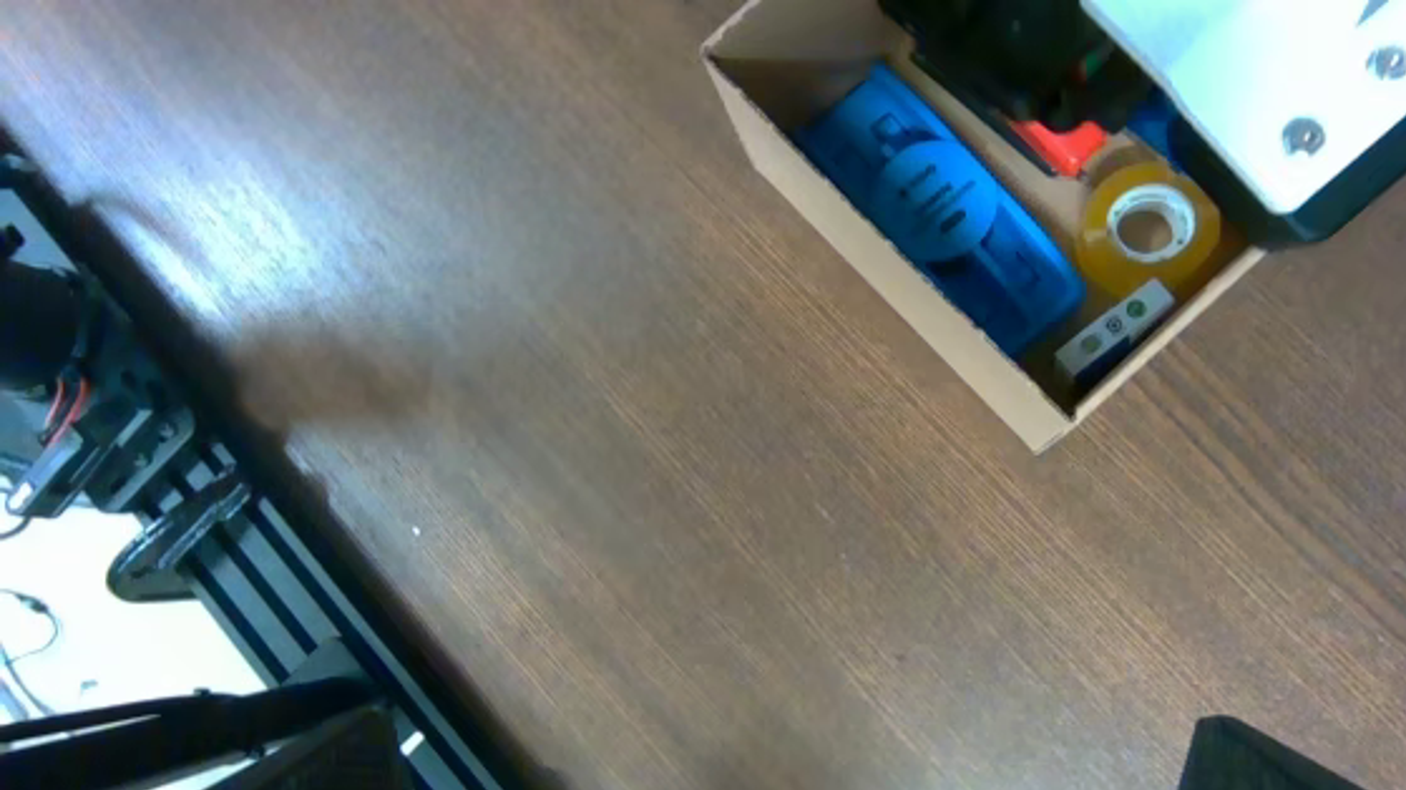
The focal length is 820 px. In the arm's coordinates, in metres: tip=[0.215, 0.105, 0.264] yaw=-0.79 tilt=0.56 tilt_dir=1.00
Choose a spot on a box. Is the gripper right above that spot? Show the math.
Box: pixel (796, 49)
Spot straight below the gripper: (880, 598)
Gap right in the picture: about -0.031 m
Gap up in the picture: about 0.227 m
Picture right, in the arm's axes = (cos(yaw), sin(yaw)) = (cos(-0.79), sin(-0.79)) = (0.704, -0.710)
Picture up, in the arm's axes = (-sin(yaw), cos(yaw)) = (0.710, 0.704)
Move = gap right * picture right + gap up * picture up = -0.031 * (0.704, -0.710) + 0.227 * (0.710, 0.704) = (0.139, 0.182) m
New position = tip + move = (0.215, 0.105) + (0.139, 0.182) = (0.354, 0.287) m
Distance to move = sqrt(0.139^2 + 0.182^2) = 0.229 m
Lined up (within 0.02 m)? 0.229 >= 0.02, so no
